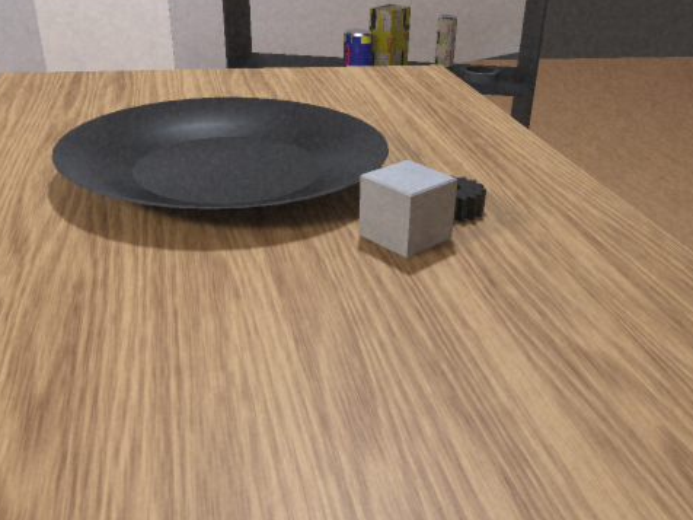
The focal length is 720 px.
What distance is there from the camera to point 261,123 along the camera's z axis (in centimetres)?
66.4

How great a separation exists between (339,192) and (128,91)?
1.121ft

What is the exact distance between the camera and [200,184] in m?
0.55

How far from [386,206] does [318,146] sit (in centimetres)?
18.3

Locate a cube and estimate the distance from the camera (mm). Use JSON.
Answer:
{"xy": [406, 207], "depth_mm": 447}

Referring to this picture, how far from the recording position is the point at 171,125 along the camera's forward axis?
64.7 cm

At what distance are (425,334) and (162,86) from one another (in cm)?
52.9

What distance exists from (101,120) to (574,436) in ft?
1.55

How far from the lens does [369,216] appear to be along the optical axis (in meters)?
0.48

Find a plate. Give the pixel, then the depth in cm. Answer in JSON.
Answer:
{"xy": [220, 153], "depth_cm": 61.2}

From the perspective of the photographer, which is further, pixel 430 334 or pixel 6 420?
pixel 430 334

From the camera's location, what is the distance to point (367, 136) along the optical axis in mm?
609

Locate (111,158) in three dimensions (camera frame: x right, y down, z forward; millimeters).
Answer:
(-183, -79, 581)

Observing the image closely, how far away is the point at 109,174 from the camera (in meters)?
0.55

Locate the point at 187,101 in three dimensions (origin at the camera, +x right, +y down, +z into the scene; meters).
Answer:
(-0.144, -0.144, 0.674)

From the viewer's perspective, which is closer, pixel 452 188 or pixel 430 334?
pixel 430 334

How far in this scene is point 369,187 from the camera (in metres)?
0.47

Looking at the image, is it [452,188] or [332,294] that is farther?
[452,188]

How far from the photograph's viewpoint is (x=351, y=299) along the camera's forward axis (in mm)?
417
